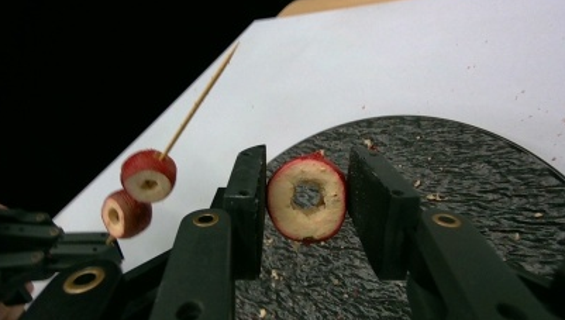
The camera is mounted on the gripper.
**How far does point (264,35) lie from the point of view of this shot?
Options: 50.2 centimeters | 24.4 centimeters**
50.2 centimeters

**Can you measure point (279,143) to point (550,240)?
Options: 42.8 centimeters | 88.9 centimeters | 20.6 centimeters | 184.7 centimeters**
20.6 centimeters

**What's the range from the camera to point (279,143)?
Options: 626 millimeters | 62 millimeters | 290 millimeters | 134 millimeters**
290 millimeters

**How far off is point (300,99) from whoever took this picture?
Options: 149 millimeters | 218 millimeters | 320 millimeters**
320 millimeters

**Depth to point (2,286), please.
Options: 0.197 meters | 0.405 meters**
0.197 meters

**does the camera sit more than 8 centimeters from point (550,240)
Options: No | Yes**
Yes

